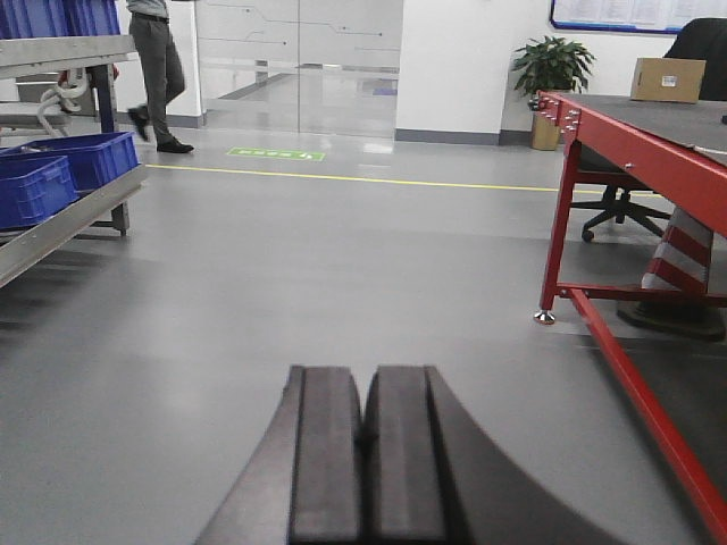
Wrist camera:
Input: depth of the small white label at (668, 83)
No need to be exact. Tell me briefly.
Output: 209 centimeters from the camera.
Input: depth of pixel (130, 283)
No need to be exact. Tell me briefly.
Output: 224 centimeters from the camera.
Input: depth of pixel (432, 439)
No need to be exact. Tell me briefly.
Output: 10 centimeters from the camera.
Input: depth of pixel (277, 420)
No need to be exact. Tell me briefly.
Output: 10 centimeters from the camera.
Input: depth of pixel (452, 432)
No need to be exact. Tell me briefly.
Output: 9 centimeters from the camera.
